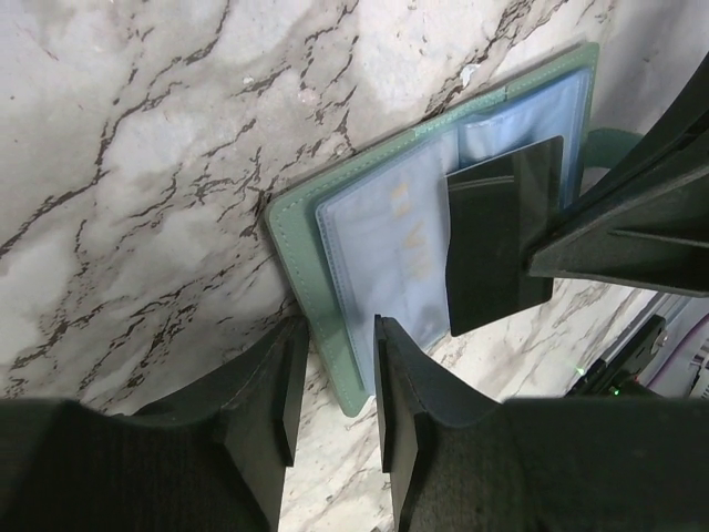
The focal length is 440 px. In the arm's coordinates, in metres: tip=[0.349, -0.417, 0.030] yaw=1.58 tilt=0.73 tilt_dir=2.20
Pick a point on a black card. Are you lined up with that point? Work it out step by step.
Black card: pixel (503, 198)
Spot straight below the gripper: (329, 318)
Error right in the image ≈ 0.077 m
Error up in the image ≈ 0.031 m
Image right, in the arm's axes = (cos(yaw), sin(yaw)) = (cos(1.58), sin(1.58)) = (-0.009, 1.000)
Image up, in the arm's axes = (-sin(yaw), cos(yaw)) = (-1.000, -0.009)
Move = error right × image right + error up × image up = 0.077 × (-0.009, 1.000) + 0.031 × (-1.000, -0.009) = (-0.032, 0.077) m
Goal = tip + move = (0.349, -0.417) + (-0.032, 0.077) = (0.317, -0.340) m
Length of the move = √((-0.032)² + 0.077²) = 0.083 m
Lined up (within 0.02 m)? 0.083 ≥ 0.02, so no
